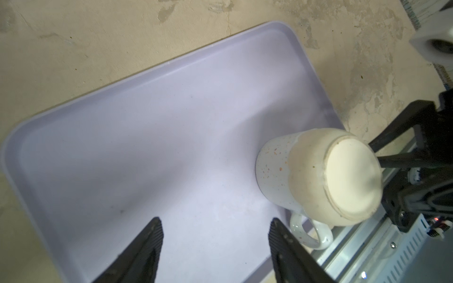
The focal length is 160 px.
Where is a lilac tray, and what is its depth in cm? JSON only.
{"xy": [148, 148], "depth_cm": 18.5}
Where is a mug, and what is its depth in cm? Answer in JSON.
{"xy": [318, 168], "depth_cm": 13.4}
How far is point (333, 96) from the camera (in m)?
0.28
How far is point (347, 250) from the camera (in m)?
0.24
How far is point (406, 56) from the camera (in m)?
0.35
